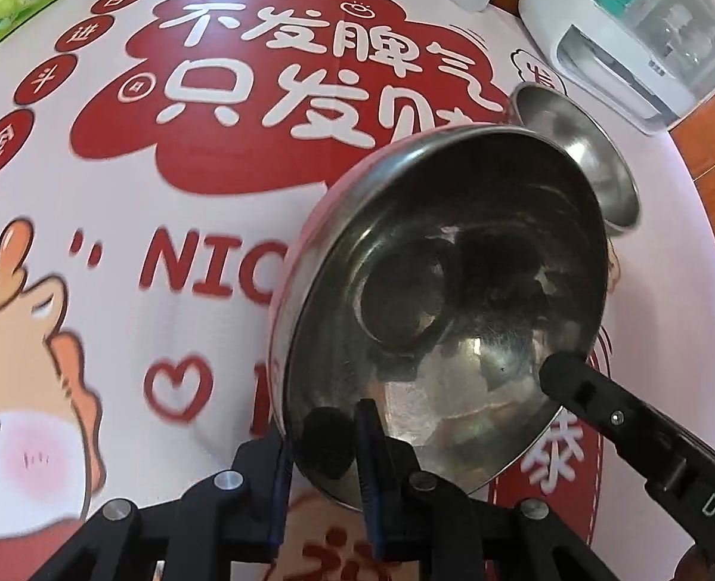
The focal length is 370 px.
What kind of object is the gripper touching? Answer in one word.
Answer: Bowl
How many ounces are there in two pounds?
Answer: There are 32 ounces in two pounds.
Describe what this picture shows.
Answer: A black gripper is tilting a shiny metal bowl on a table covering printed with red and white Chinese writing and cartoon art, with a smaller metal bowl behind it.
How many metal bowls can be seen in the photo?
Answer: Two bowls
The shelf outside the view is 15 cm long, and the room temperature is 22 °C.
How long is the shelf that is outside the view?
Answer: The shelf is 15 cm long.
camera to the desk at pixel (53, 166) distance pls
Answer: 14.9 cm
